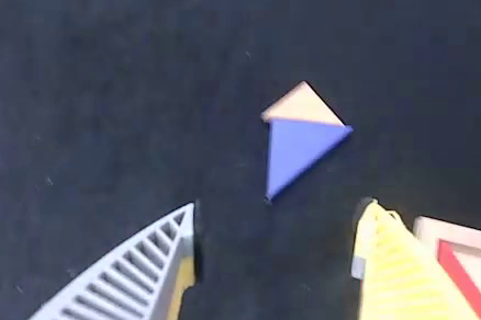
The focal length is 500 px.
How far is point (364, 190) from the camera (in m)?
0.29
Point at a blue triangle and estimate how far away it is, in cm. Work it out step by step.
Position in the image: (299, 150)
Opposite edges: (273, 119), (311, 165)
Size in the image = √((311 − 273)² + (165 − 119)²) = 60 px
Actual size ≈ 3.5 cm
Distance from the camera = focal length × actual size / size in the image = 500 × 3.5 / 60 = 29.2 cm
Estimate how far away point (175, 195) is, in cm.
28.8
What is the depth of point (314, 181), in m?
0.29
